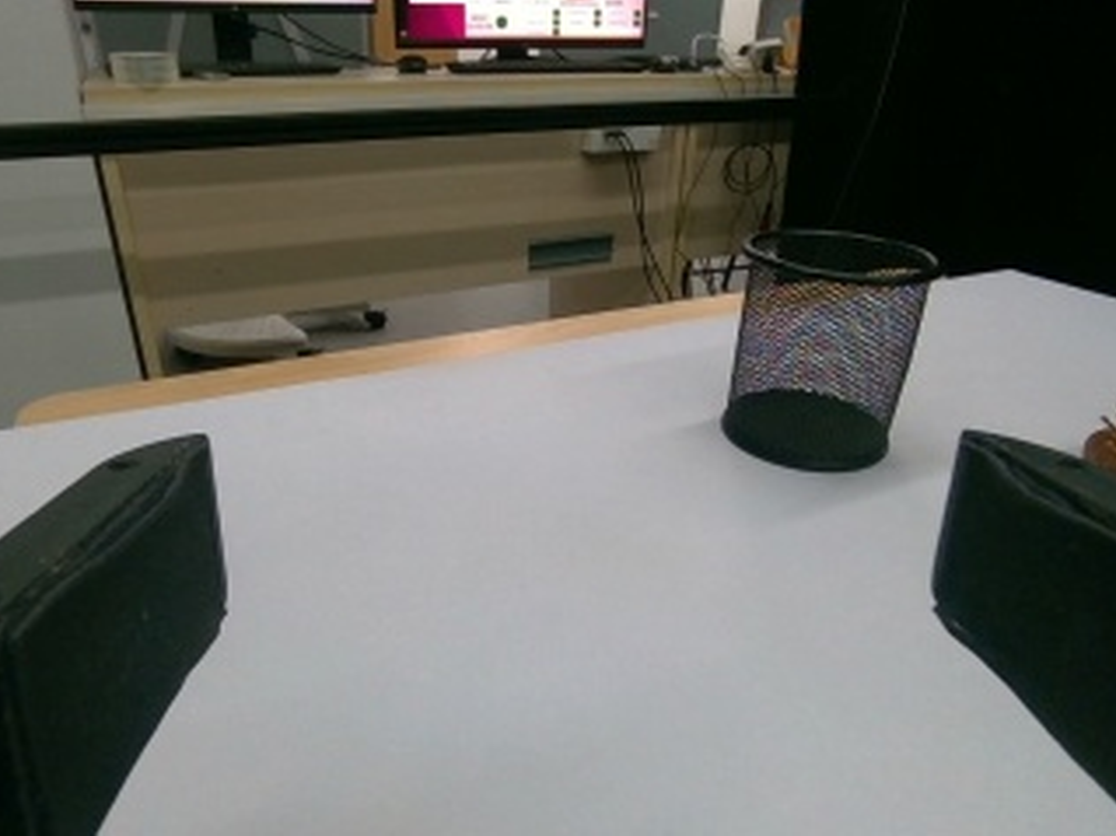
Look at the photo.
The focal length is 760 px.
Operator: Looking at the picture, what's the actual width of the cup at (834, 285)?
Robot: about 7.5 cm
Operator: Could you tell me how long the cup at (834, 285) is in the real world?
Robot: about 12.4 cm
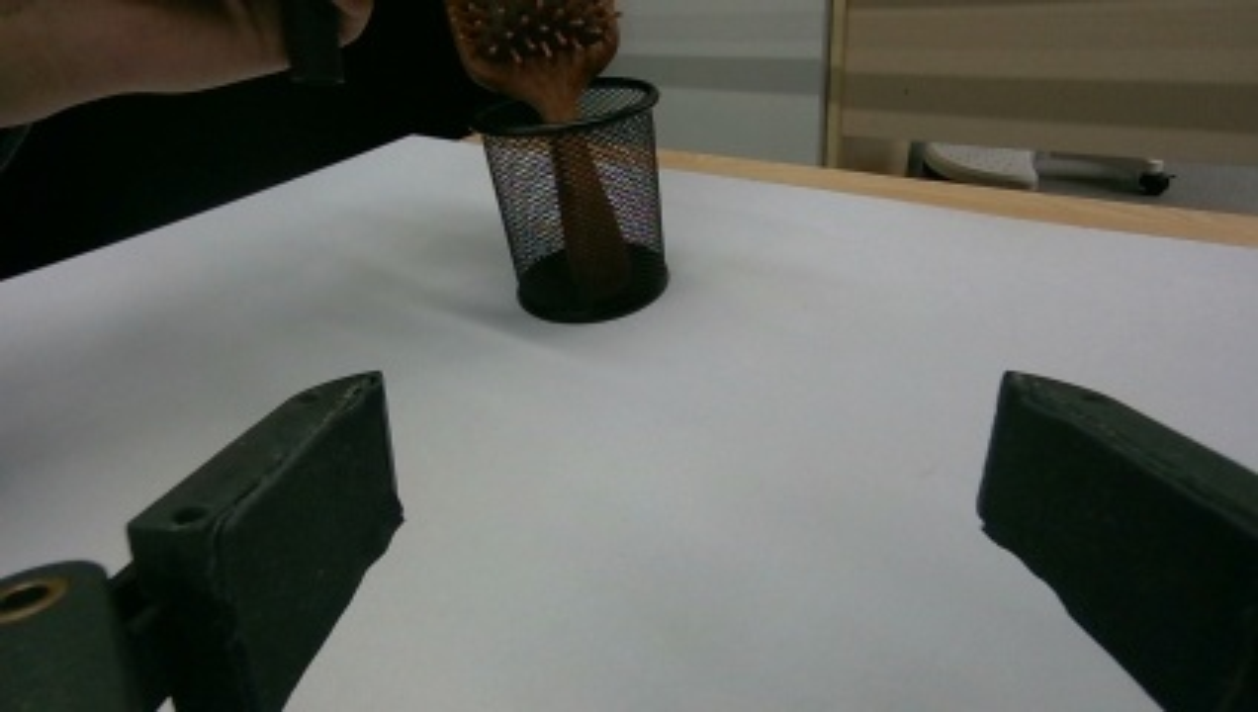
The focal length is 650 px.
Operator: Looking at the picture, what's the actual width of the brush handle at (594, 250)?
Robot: about 2.5 cm
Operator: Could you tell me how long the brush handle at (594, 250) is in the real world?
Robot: about 8.0 cm
